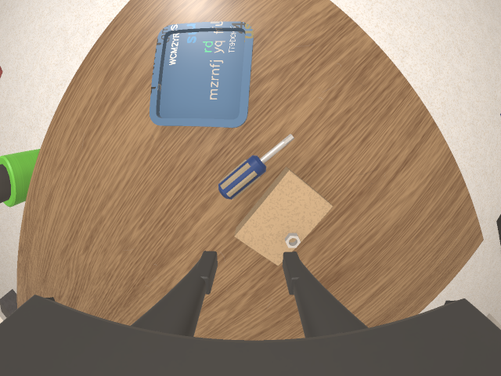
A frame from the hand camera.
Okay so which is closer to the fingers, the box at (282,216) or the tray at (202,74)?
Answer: the box
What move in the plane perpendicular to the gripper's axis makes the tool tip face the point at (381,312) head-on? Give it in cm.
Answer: right by 20.1cm, then down by 18.0cm
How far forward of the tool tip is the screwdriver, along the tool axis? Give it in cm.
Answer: 9.8cm
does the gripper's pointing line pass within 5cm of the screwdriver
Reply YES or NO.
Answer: YES
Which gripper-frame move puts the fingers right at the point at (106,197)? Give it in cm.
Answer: left by 17.4cm, then up by 0.1cm, then forward by 12.4cm
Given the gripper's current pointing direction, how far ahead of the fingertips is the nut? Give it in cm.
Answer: 9.4cm
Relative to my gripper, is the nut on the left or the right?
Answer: right
